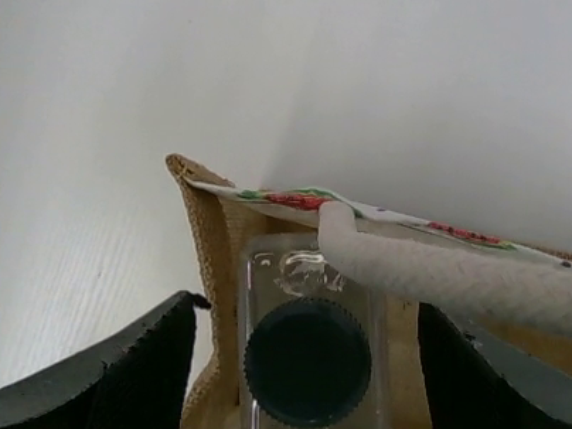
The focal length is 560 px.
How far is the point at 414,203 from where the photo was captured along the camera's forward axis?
0.325 metres

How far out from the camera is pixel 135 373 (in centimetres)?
10.0

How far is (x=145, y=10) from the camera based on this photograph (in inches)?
14.11

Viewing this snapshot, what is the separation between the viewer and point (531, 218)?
1.034ft

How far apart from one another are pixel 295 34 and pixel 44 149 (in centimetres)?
17.2

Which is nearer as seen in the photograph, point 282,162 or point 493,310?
point 493,310

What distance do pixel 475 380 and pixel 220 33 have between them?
301 mm

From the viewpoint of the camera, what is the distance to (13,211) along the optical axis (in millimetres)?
355

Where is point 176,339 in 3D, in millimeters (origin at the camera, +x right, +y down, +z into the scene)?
(-25, 29, 130)

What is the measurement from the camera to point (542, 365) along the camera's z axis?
9.2 cm

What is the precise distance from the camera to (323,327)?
12.8 centimetres

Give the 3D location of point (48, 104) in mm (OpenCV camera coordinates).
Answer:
(-149, -70, 359)

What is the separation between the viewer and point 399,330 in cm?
30.7

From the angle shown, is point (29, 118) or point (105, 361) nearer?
point (105, 361)

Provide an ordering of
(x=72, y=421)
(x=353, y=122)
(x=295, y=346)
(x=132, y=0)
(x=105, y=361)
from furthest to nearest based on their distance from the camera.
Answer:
(x=132, y=0) → (x=353, y=122) → (x=295, y=346) → (x=105, y=361) → (x=72, y=421)

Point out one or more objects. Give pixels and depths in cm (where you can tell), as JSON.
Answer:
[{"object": "dark cap", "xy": [307, 370]}, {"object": "bag", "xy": [206, 221], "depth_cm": 18.8}, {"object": "white handle", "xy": [503, 292], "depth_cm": 11.1}]

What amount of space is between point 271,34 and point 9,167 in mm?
185

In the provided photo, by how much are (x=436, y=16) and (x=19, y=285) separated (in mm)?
305
